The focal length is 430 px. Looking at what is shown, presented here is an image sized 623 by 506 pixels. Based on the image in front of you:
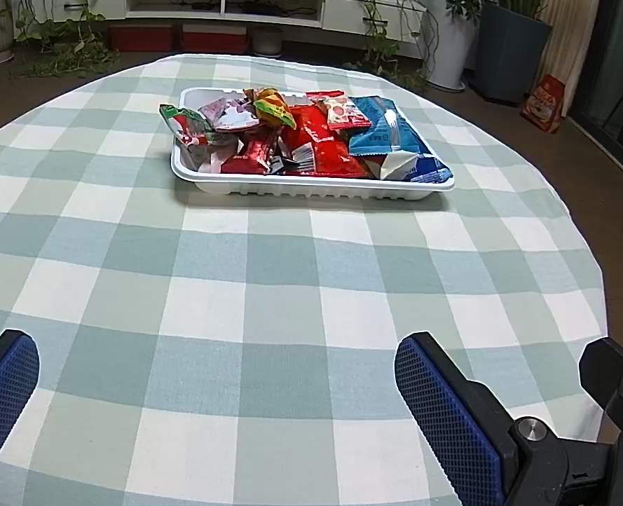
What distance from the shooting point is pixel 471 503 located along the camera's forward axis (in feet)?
0.246

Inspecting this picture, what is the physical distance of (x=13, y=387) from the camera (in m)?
0.082

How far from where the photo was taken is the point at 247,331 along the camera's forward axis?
0.283 m

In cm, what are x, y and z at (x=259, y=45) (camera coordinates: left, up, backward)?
(23.9, 108.3, -208.5)

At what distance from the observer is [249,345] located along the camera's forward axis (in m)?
0.275

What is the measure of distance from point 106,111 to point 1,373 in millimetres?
491

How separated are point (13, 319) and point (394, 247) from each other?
0.307 meters

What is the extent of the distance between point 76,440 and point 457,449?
0.205 metres

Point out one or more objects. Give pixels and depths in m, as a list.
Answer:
- low white cabinet (223, 2): 1.835 m

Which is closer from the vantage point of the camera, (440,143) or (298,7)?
(440,143)

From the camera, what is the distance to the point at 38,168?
0.372 meters

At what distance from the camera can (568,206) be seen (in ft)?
5.124

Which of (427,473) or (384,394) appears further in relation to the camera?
(384,394)

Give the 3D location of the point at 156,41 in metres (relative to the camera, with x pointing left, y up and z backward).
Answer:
(0.775, 1.105, -1.965)

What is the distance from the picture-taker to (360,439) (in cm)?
23.9

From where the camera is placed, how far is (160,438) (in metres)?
0.215

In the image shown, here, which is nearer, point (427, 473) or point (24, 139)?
point (427, 473)

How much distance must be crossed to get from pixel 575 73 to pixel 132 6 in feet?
8.498
